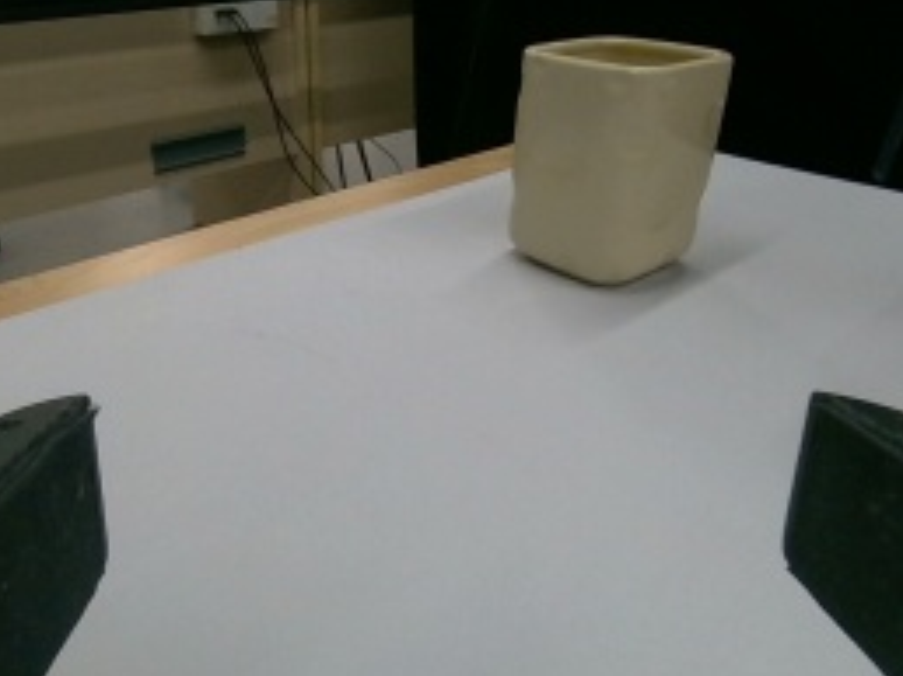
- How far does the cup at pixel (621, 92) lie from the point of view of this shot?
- about 13.2 in
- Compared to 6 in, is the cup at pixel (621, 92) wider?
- no
